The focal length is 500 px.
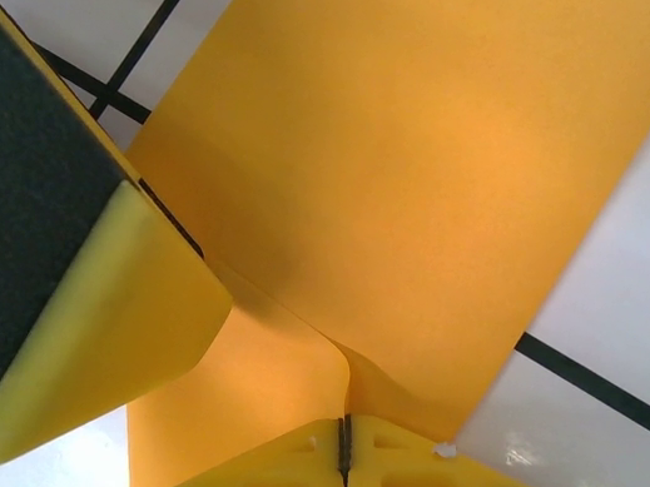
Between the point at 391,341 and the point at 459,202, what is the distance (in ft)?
0.104

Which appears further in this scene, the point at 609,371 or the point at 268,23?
the point at 268,23

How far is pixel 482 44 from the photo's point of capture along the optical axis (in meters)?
0.108

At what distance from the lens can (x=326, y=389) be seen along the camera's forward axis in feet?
0.321

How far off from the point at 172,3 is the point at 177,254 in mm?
92

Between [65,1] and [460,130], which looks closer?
[460,130]

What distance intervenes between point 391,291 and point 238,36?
0.235 feet

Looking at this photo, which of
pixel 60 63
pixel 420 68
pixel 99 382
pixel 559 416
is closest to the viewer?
pixel 99 382

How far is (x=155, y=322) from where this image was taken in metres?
0.066

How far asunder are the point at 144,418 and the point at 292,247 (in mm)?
48

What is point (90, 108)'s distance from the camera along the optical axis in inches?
4.94

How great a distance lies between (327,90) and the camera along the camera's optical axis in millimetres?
113

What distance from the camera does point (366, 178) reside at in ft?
0.349

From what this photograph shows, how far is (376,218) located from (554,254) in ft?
0.118

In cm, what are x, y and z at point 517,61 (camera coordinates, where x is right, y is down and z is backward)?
(4.1, -3.9, -10.5)

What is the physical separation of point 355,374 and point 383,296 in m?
0.017

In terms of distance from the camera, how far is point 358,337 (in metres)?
0.099

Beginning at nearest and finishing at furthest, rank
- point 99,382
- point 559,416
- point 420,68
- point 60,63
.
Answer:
point 99,382, point 559,416, point 420,68, point 60,63

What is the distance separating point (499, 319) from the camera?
9.5 cm

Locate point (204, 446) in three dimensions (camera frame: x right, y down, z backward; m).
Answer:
(-0.025, 0.042, -0.101)

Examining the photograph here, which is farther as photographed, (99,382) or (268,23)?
(268,23)

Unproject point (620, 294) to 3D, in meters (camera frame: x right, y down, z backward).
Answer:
(0.056, 0.010, -0.092)

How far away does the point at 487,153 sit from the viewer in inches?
4.04
